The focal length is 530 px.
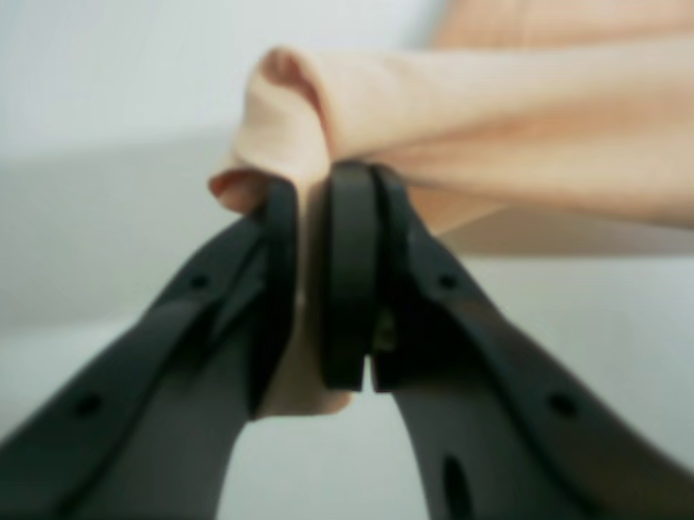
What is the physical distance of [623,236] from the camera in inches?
8.50

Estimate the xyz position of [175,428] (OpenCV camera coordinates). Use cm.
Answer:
(-2.2, 2.2, 7.0)

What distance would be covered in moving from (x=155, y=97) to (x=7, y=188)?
87 mm

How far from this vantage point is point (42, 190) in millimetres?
247

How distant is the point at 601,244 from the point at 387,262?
152 millimetres

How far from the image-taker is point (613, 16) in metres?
0.20

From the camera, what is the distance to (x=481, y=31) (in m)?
0.21

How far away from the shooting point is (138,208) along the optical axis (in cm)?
24.1

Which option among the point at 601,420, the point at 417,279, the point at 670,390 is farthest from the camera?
the point at 670,390

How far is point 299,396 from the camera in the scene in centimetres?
11.0

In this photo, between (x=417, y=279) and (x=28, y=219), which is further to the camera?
(x=28, y=219)

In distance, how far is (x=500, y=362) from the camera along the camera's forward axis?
0.07m

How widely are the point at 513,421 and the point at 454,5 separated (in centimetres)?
20.6

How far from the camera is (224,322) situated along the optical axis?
0.264 feet

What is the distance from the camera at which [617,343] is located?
0.22 m

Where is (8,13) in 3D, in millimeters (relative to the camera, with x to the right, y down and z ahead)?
(-168, -123, 250)

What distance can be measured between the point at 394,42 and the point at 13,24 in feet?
0.62

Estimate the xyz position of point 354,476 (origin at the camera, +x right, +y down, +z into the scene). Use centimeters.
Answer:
(0.3, 9.1, 22.9)

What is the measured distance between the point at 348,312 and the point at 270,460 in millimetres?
158

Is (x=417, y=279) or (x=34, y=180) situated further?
(x=34, y=180)

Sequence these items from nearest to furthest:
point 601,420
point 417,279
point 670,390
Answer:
point 601,420 → point 417,279 → point 670,390

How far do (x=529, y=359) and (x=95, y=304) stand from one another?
0.22 metres
